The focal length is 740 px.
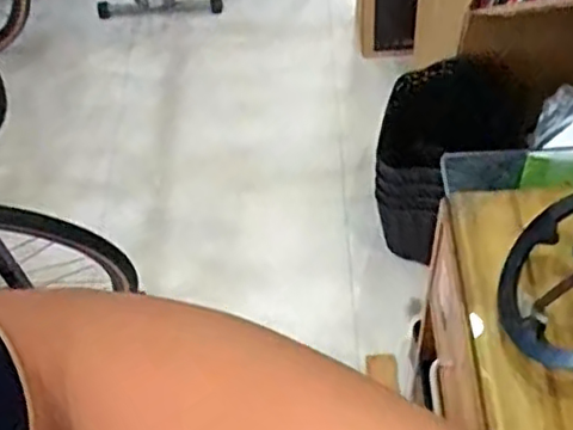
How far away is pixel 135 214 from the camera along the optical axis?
1808 mm

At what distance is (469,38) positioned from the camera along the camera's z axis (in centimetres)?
157.5

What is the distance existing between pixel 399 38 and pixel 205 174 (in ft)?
2.370

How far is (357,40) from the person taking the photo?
2.226 m

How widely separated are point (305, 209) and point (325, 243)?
0.098m

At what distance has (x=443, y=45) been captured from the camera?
203.6 centimetres

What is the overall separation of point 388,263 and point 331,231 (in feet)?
0.742

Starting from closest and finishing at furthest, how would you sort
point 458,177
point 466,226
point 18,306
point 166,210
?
1. point 18,306
2. point 466,226
3. point 458,177
4. point 166,210

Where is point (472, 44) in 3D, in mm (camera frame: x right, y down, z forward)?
(392, -359, 1568)

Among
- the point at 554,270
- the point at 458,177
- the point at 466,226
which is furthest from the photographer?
the point at 458,177

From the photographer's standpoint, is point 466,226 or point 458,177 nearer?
point 466,226

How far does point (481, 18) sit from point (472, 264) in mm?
884

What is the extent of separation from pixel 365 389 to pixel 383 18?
2.035 m

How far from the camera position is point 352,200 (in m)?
1.888

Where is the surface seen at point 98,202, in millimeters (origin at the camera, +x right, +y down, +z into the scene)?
(-461, -31, 1811)

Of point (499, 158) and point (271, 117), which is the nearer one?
point (499, 158)

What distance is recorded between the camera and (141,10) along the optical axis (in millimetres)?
2506

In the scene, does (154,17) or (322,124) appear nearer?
(322,124)

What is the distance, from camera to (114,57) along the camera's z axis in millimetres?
2298

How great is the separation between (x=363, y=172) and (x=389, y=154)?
301mm

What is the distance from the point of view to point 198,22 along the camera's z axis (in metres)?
2.478

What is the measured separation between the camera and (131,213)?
180.7cm

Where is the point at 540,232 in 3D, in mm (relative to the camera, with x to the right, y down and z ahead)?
(256, 18, 748)
